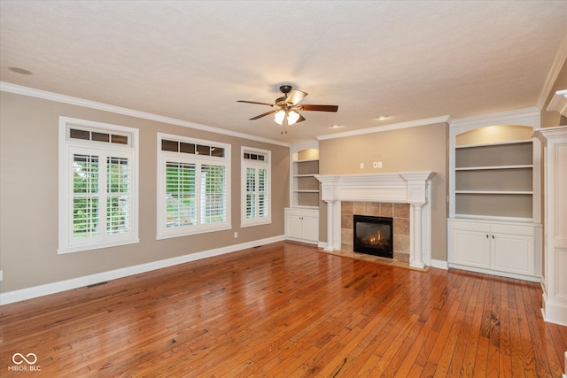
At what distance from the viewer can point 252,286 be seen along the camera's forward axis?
3953 mm

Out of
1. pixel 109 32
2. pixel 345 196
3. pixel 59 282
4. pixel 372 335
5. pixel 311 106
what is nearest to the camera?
pixel 109 32

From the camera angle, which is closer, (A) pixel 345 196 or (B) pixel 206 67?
(B) pixel 206 67

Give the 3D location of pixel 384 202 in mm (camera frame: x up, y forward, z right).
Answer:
(-273, 5438, 2085)

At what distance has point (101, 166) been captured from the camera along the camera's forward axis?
4.08 meters

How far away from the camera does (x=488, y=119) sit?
462 centimetres

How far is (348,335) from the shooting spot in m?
2.64

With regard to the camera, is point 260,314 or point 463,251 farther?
point 463,251

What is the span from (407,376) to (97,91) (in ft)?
15.4

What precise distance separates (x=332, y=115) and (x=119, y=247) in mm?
4201

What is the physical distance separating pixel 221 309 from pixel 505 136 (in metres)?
5.52

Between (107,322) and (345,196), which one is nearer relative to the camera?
(107,322)

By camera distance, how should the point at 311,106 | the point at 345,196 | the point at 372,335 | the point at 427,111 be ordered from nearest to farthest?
the point at 372,335
the point at 311,106
the point at 427,111
the point at 345,196

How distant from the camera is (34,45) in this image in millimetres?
2410

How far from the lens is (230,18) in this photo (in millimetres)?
2025

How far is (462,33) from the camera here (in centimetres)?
222

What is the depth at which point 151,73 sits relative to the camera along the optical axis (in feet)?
9.79

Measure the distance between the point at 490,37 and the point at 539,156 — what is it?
299cm

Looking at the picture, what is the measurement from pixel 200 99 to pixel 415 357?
396 centimetres

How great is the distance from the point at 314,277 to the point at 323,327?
154 cm

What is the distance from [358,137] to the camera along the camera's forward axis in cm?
586

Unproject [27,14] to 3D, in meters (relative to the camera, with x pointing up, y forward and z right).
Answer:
(1.31, 1.99, -1.92)

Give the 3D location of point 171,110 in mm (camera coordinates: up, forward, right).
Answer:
(1311, 4398, -1863)
